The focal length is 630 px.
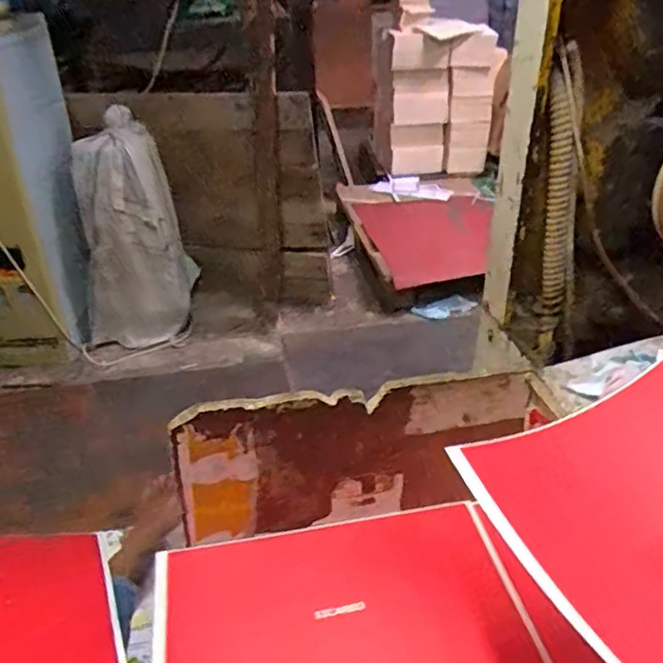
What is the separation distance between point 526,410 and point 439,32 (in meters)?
1.97

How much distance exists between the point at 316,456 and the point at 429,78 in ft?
6.33

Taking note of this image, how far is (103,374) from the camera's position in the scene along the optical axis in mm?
1653

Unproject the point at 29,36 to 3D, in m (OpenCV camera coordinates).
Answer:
(-0.634, -0.620, 1.313)

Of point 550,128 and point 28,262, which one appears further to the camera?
point 28,262

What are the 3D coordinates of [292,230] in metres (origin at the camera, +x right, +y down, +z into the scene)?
(-0.117, -0.304, 1.887)

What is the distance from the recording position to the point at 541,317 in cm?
96.9

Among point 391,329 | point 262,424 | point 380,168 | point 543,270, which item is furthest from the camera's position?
point 380,168

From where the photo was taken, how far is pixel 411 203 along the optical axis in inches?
98.37

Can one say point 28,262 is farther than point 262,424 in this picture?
Yes

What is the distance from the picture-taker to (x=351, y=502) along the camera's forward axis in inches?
36.56

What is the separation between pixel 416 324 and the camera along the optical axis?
6.279 feet

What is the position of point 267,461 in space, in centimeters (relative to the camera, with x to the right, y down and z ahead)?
(-8.7, 17.6, 84.6)

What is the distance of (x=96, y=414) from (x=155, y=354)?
0.735 feet

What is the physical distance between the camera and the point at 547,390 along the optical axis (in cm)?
84.8

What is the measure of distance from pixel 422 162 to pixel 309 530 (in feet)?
6.28

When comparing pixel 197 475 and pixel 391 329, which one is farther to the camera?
pixel 391 329

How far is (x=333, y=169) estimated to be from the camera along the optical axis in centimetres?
270.1

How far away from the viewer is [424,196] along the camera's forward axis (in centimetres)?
250.8

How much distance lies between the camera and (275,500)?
89.4 cm

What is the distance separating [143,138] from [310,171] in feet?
1.57

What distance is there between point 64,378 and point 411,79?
1.64m

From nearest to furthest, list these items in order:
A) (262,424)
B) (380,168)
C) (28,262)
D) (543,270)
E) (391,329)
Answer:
(262,424) < (543,270) < (28,262) < (391,329) < (380,168)
